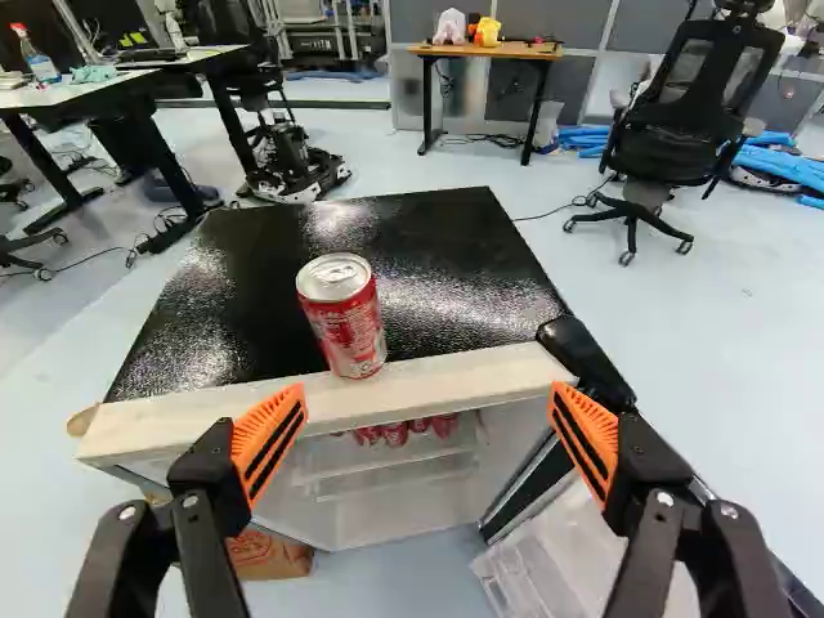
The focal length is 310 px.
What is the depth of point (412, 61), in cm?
264.1
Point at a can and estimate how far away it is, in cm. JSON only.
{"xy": [340, 317], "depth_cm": 22.5}
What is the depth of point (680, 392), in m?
1.146
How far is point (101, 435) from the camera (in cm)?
24.9
